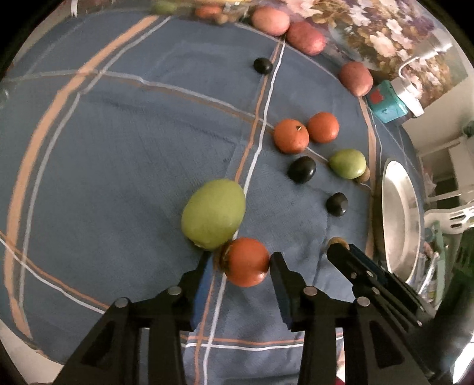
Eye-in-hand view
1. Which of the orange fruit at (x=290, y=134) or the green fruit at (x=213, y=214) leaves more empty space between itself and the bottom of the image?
The orange fruit
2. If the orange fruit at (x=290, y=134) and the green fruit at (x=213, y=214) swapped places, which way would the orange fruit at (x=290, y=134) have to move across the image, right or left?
Left
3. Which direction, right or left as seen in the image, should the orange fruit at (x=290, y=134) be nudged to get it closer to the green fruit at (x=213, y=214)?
Left
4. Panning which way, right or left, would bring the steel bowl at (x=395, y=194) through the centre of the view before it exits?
Right
